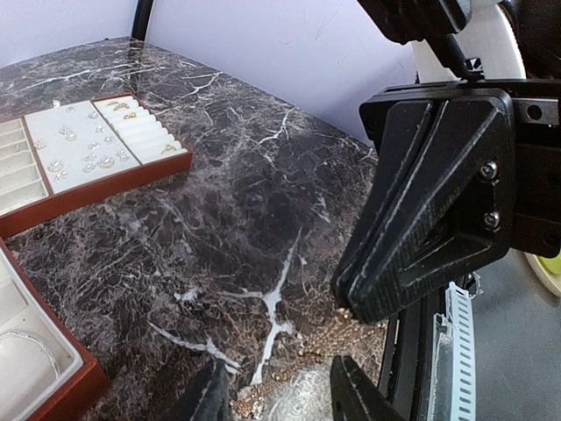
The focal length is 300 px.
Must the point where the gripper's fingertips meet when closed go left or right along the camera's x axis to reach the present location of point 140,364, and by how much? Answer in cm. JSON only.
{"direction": "left", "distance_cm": 8.8}

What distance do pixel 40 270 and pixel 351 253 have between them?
0.724 feet

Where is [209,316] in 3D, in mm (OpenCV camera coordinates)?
(-46, 77, 210)

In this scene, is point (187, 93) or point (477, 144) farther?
point (187, 93)

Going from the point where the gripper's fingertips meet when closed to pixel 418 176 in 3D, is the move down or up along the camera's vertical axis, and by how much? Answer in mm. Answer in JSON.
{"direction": "up", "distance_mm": 65}

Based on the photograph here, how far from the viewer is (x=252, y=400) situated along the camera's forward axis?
0.17 metres

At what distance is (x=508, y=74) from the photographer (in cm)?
8.4

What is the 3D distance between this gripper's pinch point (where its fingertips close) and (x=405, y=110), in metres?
0.10

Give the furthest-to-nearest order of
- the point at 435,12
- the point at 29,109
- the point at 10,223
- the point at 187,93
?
1. the point at 187,93
2. the point at 29,109
3. the point at 10,223
4. the point at 435,12

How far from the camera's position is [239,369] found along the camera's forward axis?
188 mm

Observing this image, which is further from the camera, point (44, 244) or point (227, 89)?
point (227, 89)

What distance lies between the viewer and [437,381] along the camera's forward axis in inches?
8.72

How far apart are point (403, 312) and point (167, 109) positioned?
397 mm

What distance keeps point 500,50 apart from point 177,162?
288mm

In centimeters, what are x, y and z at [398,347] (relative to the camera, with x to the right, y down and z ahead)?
(11.7, 12.7, 24.4)

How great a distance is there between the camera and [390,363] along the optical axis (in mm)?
230

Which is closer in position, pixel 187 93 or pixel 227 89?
pixel 187 93

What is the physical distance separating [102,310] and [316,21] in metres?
0.61

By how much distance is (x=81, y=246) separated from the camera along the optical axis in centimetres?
20.7

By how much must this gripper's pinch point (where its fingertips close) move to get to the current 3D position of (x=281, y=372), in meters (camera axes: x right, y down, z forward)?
(0.004, 0.061, 0.103)

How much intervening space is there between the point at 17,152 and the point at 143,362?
0.23 m

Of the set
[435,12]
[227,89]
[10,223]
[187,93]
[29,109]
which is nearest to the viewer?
[435,12]

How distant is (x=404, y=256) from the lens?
0.257 feet

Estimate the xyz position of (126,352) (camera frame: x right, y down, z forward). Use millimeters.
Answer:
(-96, 92, 167)

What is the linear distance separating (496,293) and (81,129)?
588 millimetres

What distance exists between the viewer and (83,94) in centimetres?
35.7

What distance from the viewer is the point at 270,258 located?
271 millimetres
